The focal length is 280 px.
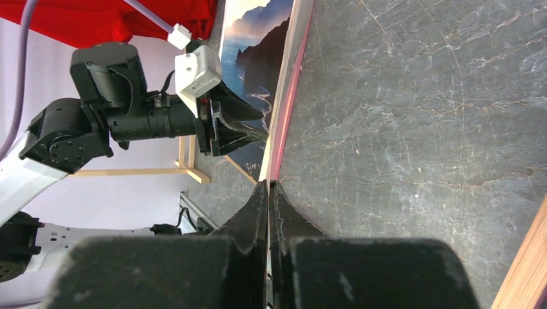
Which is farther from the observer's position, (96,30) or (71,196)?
(71,196)

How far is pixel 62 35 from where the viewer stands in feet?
1.689

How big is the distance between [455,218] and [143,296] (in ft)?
0.840

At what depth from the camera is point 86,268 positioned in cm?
3.1

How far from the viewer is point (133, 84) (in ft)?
1.019

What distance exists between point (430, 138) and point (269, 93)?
0.278 metres

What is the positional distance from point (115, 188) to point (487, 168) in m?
0.886

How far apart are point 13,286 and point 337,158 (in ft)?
3.039

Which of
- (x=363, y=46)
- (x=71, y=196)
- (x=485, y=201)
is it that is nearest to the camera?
(x=485, y=201)

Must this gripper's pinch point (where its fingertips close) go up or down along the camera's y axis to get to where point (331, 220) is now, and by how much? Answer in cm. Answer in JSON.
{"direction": "down", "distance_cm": 6.3}

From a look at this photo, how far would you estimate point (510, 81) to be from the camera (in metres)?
0.196

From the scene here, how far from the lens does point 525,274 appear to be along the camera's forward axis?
18.5cm

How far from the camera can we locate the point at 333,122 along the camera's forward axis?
34.1 centimetres

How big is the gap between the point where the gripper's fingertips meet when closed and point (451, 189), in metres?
0.168

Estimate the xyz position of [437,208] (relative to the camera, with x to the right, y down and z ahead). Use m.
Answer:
(0.141, 0.046, 0.236)

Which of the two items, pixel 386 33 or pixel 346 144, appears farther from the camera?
pixel 346 144

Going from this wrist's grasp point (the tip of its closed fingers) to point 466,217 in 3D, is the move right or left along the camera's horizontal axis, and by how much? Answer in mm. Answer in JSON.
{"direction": "right", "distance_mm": 154}

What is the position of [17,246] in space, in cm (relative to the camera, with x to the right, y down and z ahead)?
(-38.5, 13.8, 41.8)

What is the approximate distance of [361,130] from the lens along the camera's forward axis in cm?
30.5

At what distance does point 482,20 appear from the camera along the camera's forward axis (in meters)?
0.210

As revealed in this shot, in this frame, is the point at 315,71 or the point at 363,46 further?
the point at 315,71

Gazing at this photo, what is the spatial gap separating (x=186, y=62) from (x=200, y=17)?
1.520 feet

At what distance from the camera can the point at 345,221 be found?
32.2 cm

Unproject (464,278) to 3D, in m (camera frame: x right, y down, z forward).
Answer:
(0.022, 0.014, 0.031)

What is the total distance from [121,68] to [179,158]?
20.60 inches

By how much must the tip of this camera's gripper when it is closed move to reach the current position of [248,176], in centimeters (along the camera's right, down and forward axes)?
(-4.2, 2.2, 36.6)

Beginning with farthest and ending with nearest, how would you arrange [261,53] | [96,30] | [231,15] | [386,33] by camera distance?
[231,15]
[96,30]
[261,53]
[386,33]
